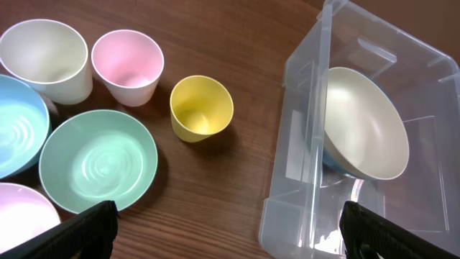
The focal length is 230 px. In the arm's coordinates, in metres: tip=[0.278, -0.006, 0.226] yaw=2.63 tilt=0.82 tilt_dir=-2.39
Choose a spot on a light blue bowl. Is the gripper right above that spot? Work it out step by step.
Light blue bowl: at (24, 116)
Spot straight below the gripper: (172, 207)
Gap right in the picture ~ -0.189 m
Gap up in the picture ~ 0.105 m
Picture right, in the arm's axes = (cos(yaw), sin(yaw)) = (cos(2.63), sin(2.63)) = (-0.872, 0.490)
Picture up, in the arm's axes = (-sin(yaw), cos(yaw)) = (-0.490, -0.872)
Move = gap right * picture right + gap up * picture up = -0.189 * (-0.872, 0.490) + 0.105 * (-0.490, -0.872) = (0.113, -0.184) m
New position = tip + move = (0.278, -0.006) + (0.113, -0.184) = (0.391, -0.190) m
Distance to move = sqrt(0.113**2 + (-0.184)**2) = 0.216 m
Lined up (within 0.02 m)? 0.216 >= 0.02, so no
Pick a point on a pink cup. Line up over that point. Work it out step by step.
Pink cup: at (126, 54)
Spot straight below the gripper: (172, 207)
Gap right in the picture ~ -0.079 m
Gap up in the picture ~ 0.188 m
Picture right, in the arm's axes = (cos(yaw), sin(yaw)) = (cos(2.63), sin(2.63)) = (-0.872, 0.490)
Picture up, in the arm's axes = (-sin(yaw), cos(yaw)) = (-0.490, -0.872)
Move = gap right * picture right + gap up * picture up = -0.079 * (-0.872, 0.490) + 0.188 * (-0.490, -0.872) = (-0.023, -0.203) m
New position = tip + move = (0.278, -0.006) + (-0.023, -0.203) = (0.255, -0.209) m
Distance to move = sqrt((-0.023)**2 + (-0.203)**2) = 0.204 m
Lined up before moving (within 0.02 m)? 0.204 >= 0.02, so no
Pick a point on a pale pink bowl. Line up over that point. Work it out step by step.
Pale pink bowl: at (29, 216)
Spot straight below the gripper: (172, 207)
Gap right in the picture ~ -0.157 m
Gap up in the picture ~ -0.011 m
Picture right, in the arm's axes = (cos(yaw), sin(yaw)) = (cos(2.63), sin(2.63)) = (-0.872, 0.490)
Picture up, in the arm's axes = (-sin(yaw), cos(yaw)) = (-0.490, -0.872)
Move = gap right * picture right + gap up * picture up = -0.157 * (-0.872, 0.490) + (-0.011) * (-0.490, -0.872) = (0.142, -0.067) m
New position = tip + move = (0.278, -0.006) + (0.142, -0.067) = (0.420, -0.073) m
Distance to move = sqrt(0.142**2 + (-0.067)**2) = 0.157 m
Lined up before moving (within 0.02 m)? 0.157 >= 0.02, so no
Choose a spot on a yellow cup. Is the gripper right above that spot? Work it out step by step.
Yellow cup: at (200, 101)
Spot straight below the gripper: (172, 207)
Gap right in the picture ~ 0.023 m
Gap up in the picture ~ 0.146 m
Picture right, in the arm's axes = (cos(yaw), sin(yaw)) = (cos(2.63), sin(2.63)) = (-0.872, 0.490)
Picture up, in the arm's axes = (-sin(yaw), cos(yaw)) = (-0.490, -0.872)
Move = gap right * picture right + gap up * picture up = 0.023 * (-0.872, 0.490) + 0.146 * (-0.490, -0.872) = (-0.092, -0.116) m
New position = tip + move = (0.278, -0.006) + (-0.092, -0.116) = (0.186, -0.122) m
Distance to move = sqrt((-0.092)**2 + (-0.116)**2) = 0.148 m
Lined up (within 0.02 m)? 0.148 >= 0.02, so no
